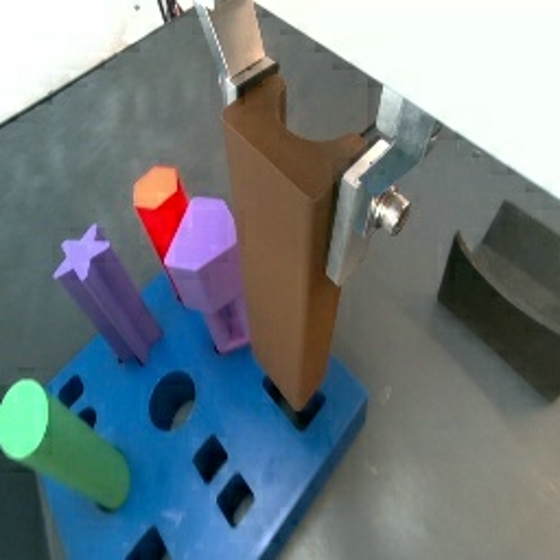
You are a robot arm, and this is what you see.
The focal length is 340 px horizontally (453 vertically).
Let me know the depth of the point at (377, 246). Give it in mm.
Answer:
About 410 mm from the camera.
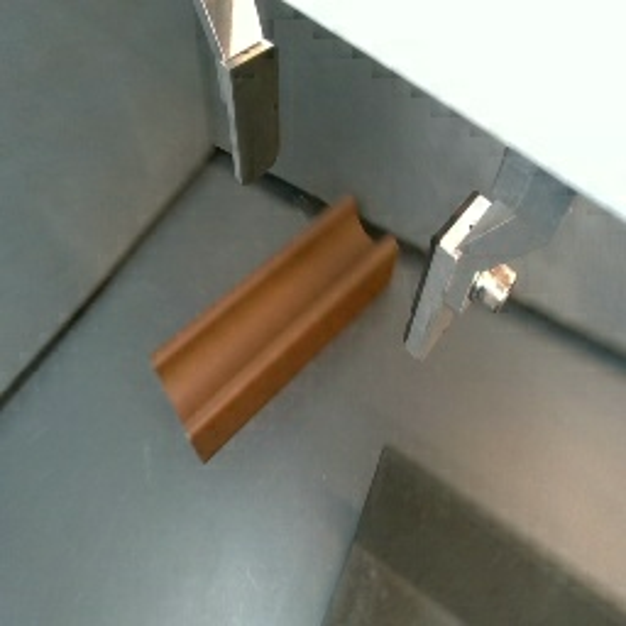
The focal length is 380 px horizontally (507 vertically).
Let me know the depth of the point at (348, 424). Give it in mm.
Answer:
About 219 mm from the camera.
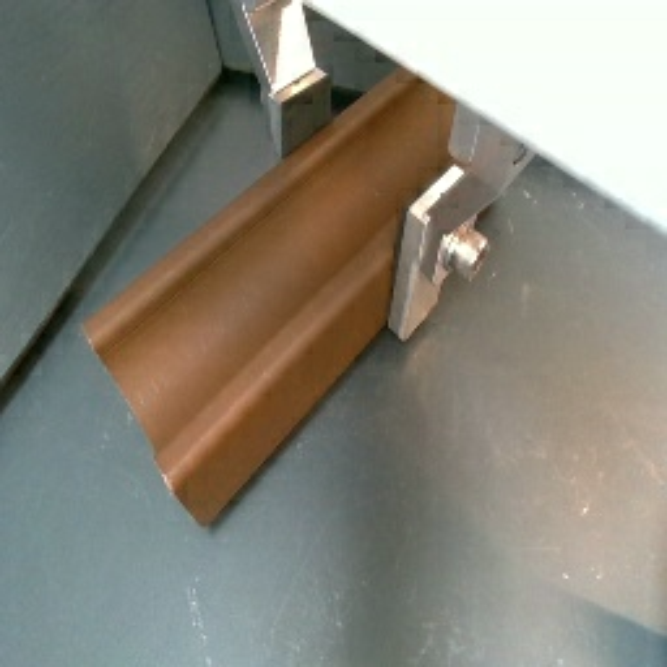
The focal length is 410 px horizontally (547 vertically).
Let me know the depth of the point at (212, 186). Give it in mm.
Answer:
About 186 mm from the camera.
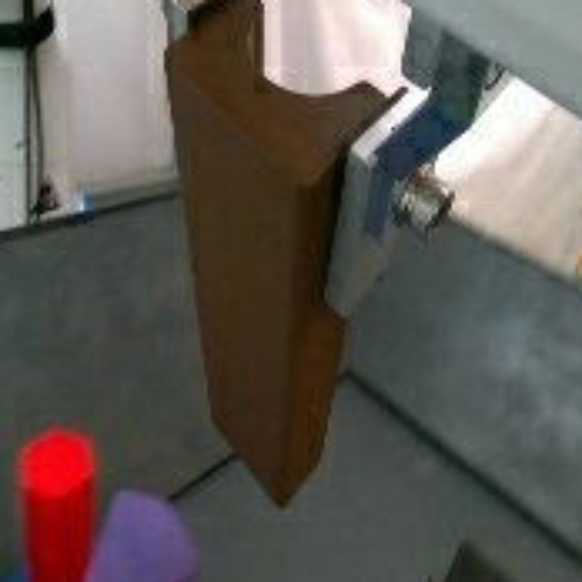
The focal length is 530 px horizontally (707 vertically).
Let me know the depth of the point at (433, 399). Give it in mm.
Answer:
About 631 mm from the camera.
